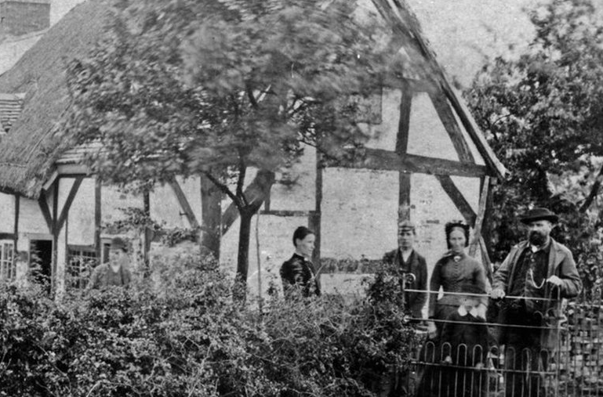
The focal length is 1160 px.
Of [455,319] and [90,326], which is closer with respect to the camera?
[90,326]

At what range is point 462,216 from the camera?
902cm

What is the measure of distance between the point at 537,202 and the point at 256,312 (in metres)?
2.51

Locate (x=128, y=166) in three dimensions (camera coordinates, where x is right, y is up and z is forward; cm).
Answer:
(-116, 22, 770)

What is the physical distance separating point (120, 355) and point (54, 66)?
6.96 ft

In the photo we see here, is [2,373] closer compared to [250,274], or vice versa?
[2,373]

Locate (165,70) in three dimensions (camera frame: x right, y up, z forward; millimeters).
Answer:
(-917, 860, 7727)

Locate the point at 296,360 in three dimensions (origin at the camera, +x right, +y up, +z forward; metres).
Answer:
(-0.04, -1.09, 7.80)

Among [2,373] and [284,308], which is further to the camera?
[284,308]

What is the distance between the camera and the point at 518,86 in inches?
362

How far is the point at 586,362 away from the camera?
375 inches

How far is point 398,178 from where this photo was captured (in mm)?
8683

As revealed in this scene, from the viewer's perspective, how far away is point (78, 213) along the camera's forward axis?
25.0 feet

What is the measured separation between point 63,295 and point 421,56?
335cm

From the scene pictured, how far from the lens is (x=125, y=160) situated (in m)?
7.70

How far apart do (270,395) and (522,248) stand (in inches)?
92.0

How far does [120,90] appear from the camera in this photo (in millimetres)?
7747

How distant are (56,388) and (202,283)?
1291mm

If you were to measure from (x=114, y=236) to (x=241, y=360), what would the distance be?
3.89 ft

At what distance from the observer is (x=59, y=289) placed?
7.39 meters

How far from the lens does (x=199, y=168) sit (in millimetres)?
7743
